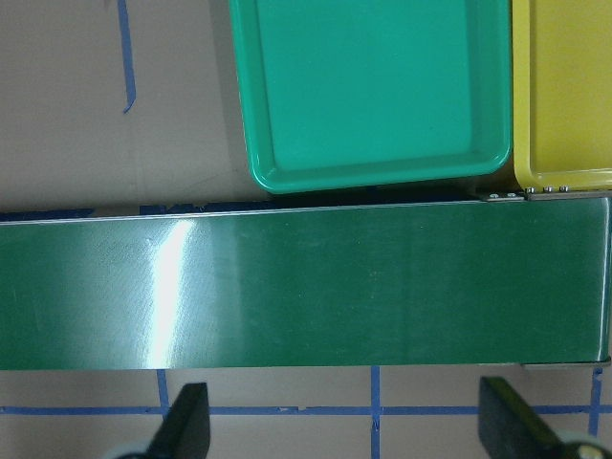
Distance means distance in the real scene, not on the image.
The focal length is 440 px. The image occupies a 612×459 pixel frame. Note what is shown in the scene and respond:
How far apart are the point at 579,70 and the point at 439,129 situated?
13.9cm

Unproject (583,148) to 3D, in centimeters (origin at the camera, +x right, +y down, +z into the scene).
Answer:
(27.0, -7.9, 43.3)

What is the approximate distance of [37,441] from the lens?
0.55 meters

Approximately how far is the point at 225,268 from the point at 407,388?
9.81 inches

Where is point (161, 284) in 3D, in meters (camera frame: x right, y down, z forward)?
(-0.138, 0.052, 0.418)

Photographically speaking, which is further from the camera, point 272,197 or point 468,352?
point 272,197

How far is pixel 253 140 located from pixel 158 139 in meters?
0.11

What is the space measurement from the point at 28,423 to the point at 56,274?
9.89 inches

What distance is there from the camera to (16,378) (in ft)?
1.75

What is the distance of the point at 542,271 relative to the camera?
0.39 m

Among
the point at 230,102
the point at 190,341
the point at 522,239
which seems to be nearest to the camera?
the point at 522,239

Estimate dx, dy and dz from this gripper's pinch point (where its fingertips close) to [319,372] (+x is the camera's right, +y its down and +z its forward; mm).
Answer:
(2, 103, 339)

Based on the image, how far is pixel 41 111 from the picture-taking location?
1.550 feet

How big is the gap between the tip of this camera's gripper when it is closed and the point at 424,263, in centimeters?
25.2

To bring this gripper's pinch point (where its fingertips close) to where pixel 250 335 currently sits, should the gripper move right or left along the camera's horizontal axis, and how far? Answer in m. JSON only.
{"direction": "left", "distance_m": 0.066}

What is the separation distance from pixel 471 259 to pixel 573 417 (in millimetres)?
253

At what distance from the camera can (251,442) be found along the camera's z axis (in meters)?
0.52

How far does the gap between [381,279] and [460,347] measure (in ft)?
0.32

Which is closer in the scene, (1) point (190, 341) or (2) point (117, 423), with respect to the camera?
(1) point (190, 341)

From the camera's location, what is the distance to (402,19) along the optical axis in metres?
0.42

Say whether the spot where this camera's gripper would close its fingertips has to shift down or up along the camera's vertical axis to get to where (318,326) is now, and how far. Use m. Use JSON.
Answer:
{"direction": "down", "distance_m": 0.032}

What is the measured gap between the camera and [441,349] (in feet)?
1.33

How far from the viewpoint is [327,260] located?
40.0 centimetres

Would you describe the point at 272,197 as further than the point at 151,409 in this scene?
No

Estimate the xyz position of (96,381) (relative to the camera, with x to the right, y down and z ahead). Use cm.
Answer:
(-25.1, 17.9, 52.5)

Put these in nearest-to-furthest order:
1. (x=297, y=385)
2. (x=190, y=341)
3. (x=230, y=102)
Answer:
1. (x=190, y=341)
2. (x=230, y=102)
3. (x=297, y=385)

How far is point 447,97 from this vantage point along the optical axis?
432 mm
